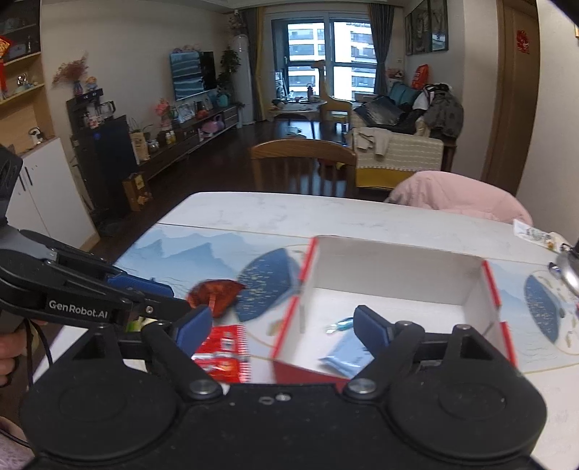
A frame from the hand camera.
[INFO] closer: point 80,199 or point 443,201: point 443,201
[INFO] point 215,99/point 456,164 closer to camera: point 456,164
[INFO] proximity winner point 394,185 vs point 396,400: point 396,400
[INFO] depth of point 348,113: 4.0 metres
